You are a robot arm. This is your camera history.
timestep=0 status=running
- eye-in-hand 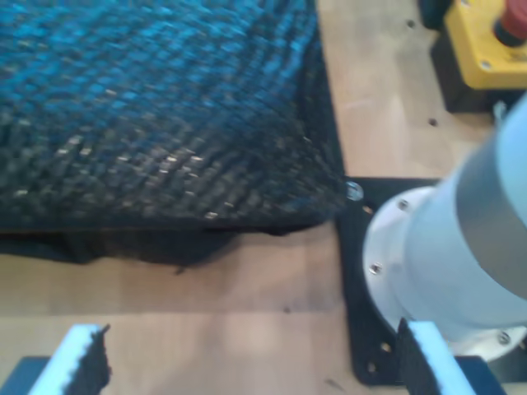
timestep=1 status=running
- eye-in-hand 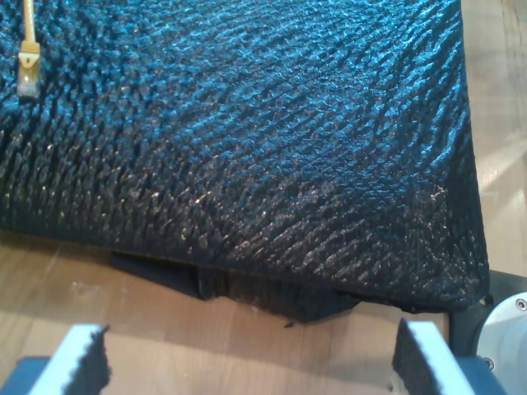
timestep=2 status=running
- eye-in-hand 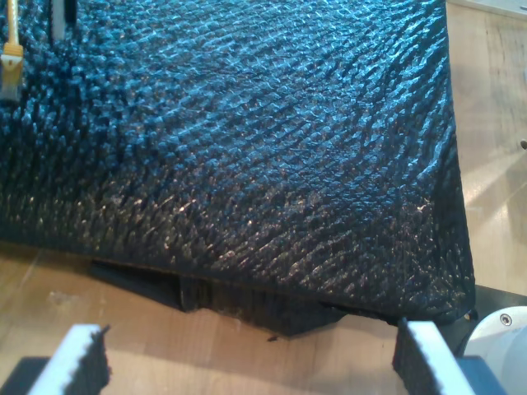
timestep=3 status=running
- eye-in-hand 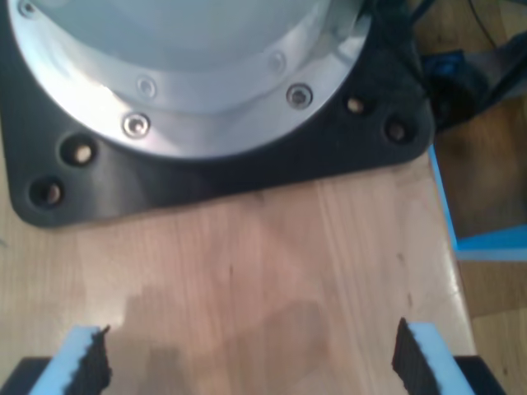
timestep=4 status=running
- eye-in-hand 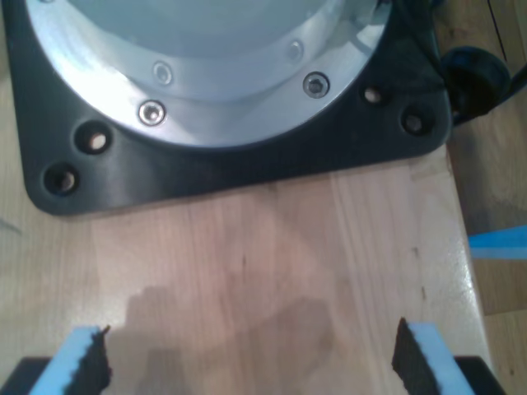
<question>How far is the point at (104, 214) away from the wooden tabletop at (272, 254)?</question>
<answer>About 59 millimetres.</answer>
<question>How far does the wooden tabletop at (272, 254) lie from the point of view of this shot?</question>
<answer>About 173 millimetres.</answer>
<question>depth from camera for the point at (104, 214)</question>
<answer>About 173 millimetres.</answer>
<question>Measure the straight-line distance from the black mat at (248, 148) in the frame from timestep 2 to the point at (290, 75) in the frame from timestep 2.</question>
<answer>About 72 millimetres.</answer>
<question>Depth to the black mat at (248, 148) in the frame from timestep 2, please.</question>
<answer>About 294 millimetres.</answer>
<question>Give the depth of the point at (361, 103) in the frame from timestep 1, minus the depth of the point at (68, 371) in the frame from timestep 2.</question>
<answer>217 millimetres.</answer>
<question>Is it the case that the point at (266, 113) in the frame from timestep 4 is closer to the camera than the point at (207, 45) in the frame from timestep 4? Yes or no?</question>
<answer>No.</answer>
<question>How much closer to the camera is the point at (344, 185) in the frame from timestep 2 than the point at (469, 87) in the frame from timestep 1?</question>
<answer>169 millimetres.</answer>
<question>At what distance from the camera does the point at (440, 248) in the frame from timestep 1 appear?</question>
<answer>About 279 millimetres.</answer>
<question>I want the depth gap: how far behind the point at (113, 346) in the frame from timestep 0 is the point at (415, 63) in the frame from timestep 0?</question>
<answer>About 108 millimetres.</answer>
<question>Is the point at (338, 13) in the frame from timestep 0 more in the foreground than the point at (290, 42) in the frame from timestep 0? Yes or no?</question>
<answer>No.</answer>
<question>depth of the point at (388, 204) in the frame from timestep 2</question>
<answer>About 289 millimetres.</answer>
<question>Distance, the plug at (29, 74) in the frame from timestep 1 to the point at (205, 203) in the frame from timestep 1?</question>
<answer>About 144 millimetres.</answer>
